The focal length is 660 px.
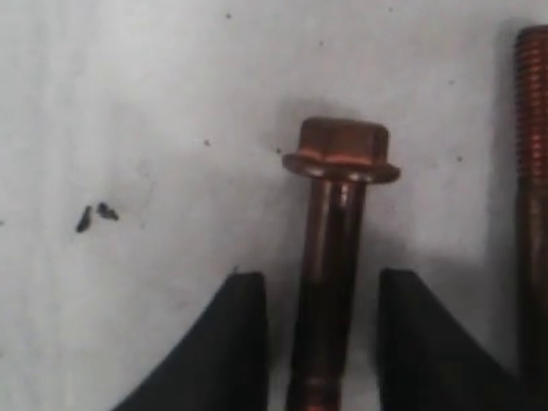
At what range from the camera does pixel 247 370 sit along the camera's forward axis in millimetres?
97

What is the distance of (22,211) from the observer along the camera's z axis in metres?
0.128

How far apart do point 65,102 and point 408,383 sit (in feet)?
0.259

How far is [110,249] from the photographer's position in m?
0.129

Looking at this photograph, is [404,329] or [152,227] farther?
[152,227]

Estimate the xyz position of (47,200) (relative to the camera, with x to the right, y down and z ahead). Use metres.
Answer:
(-0.042, -0.001, 0.128)

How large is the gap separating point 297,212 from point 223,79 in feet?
0.094

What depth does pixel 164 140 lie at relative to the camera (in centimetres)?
12.5

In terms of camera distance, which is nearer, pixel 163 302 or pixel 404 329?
pixel 404 329

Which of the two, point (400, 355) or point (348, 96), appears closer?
point (400, 355)

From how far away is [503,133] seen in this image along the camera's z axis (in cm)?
12.1

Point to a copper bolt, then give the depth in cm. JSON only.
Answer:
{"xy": [332, 289], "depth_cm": 11.4}

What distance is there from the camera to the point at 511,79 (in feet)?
0.392

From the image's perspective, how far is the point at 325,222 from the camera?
11.3 cm

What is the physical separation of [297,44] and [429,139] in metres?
0.030

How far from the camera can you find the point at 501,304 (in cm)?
12.6

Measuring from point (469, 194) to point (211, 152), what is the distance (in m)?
0.049

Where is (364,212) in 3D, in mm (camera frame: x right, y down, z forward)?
(17, 1, 125)
